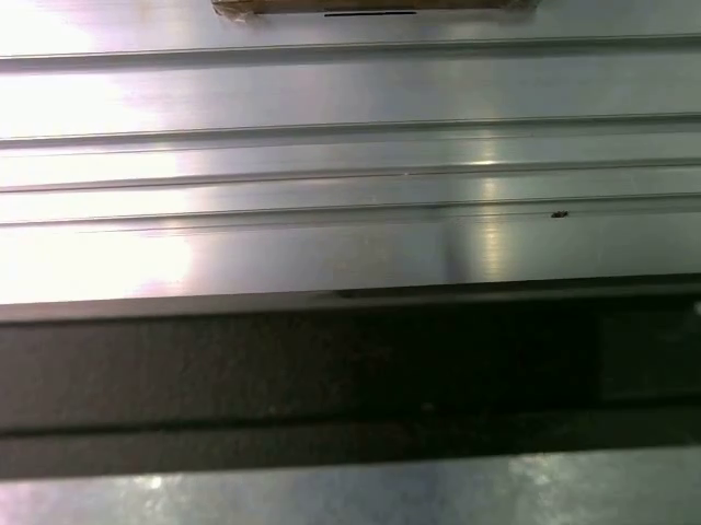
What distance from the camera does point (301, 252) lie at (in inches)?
8.53

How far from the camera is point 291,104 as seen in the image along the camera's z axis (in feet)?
0.678

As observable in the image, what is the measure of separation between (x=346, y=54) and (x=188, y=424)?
18.3 centimetres

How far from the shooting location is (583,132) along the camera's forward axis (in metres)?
0.210

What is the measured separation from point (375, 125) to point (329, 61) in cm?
3.8

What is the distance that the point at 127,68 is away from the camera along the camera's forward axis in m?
0.206

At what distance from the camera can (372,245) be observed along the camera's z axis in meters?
0.219

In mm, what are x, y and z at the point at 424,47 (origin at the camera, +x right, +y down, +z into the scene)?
(37, -106, 208)

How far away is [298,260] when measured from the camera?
0.217 metres

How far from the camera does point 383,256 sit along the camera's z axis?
8.62 inches

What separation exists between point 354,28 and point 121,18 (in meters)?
0.112

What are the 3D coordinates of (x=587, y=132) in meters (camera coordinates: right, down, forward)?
(0.117, -0.066, 0.210)

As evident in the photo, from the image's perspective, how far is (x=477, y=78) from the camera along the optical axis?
0.683ft

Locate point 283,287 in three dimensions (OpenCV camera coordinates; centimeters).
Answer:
(-3.2, 1.0, 21.7)

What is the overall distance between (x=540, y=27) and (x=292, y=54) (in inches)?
4.74

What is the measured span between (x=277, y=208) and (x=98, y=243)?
0.298 ft

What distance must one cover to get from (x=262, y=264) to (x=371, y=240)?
56mm

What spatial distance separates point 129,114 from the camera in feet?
0.673
